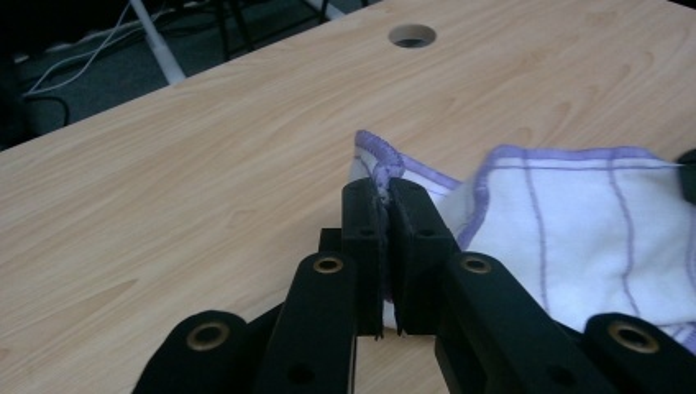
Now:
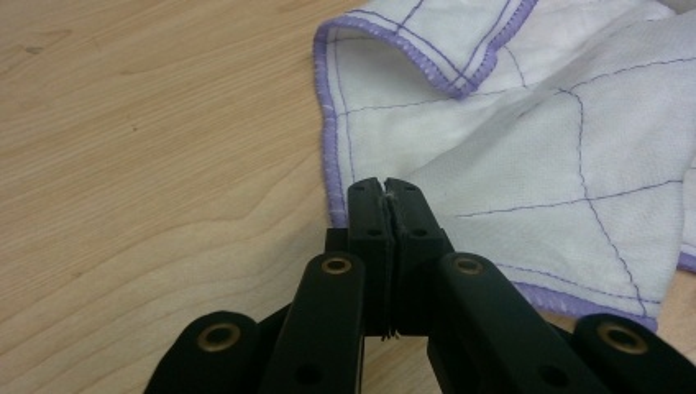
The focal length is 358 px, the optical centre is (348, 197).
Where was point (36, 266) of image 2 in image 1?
out of view
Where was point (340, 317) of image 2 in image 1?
on the gripper
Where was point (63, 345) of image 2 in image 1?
out of view
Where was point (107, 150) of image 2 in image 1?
out of view
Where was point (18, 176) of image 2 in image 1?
out of view
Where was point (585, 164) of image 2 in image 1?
out of view
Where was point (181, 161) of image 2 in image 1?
out of view
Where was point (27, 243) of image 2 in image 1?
out of view
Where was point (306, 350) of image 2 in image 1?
on the gripper
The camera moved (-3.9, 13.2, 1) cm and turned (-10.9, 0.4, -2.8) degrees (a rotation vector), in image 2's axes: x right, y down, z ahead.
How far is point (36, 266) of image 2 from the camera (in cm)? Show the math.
In image 1: out of view, so can't triangulate
Estimated depth ≈ 14.0 cm
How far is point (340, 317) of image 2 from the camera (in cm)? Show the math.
In image 1: it moves with the camera, so can't triangulate
Estimated depth ≈ 5.8 cm
